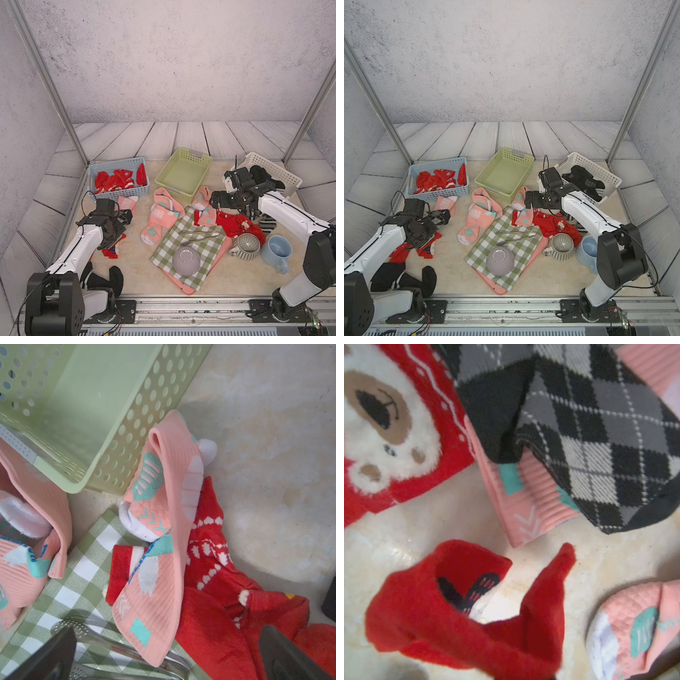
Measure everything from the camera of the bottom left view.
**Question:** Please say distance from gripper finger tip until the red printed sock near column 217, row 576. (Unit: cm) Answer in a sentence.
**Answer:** The red printed sock near column 217, row 576 lies roughly 11.7 centimeters from the fingertips.

